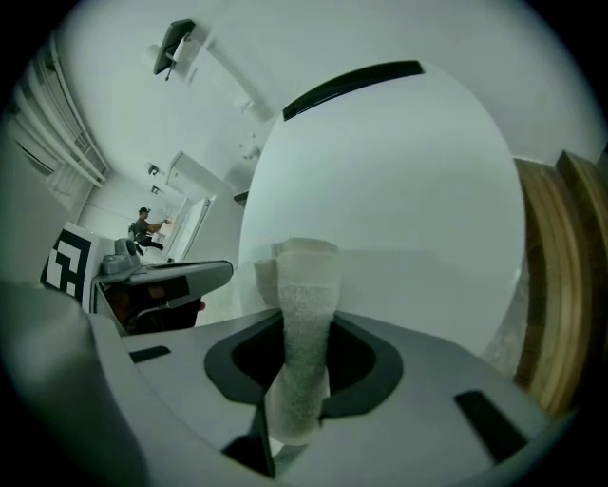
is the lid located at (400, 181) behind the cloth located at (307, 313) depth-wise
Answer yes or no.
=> Yes.
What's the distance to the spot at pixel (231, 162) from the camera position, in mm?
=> 914 mm or so.
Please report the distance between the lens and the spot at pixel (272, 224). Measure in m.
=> 0.20 m, roughly.
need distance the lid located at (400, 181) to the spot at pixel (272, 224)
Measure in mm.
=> roughly 161 mm
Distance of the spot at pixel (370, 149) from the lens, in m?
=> Its depth is about 0.13 m.
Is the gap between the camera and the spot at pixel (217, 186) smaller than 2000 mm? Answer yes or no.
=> Yes.
